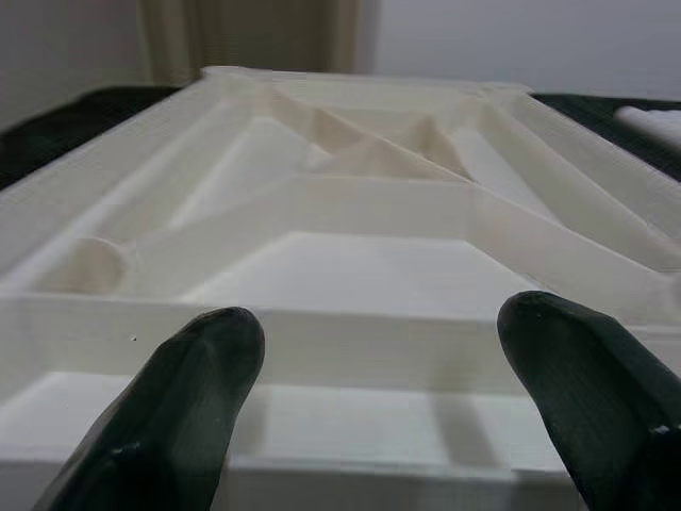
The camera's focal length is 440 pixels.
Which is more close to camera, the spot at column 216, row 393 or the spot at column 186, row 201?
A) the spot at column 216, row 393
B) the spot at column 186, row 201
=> A) the spot at column 216, row 393
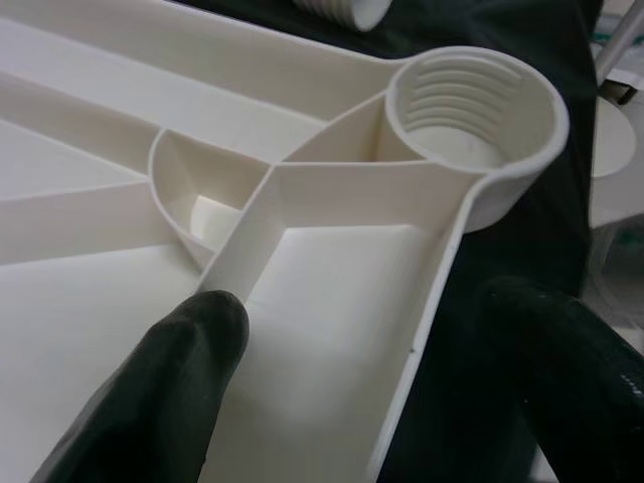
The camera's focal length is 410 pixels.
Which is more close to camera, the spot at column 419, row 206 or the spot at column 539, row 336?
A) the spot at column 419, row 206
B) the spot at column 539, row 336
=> B) the spot at column 539, row 336
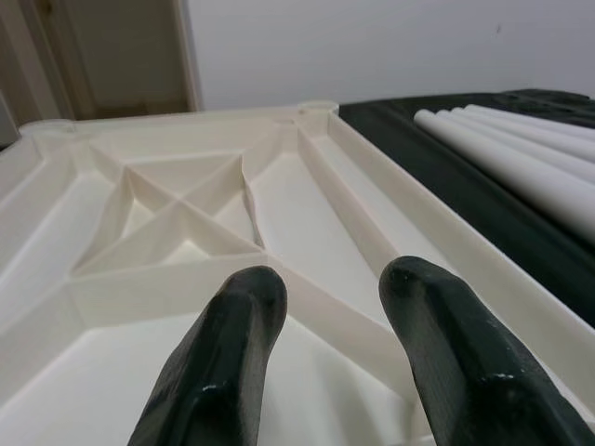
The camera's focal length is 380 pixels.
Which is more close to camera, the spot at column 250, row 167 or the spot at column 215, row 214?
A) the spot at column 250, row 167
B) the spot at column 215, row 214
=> B) the spot at column 215, row 214
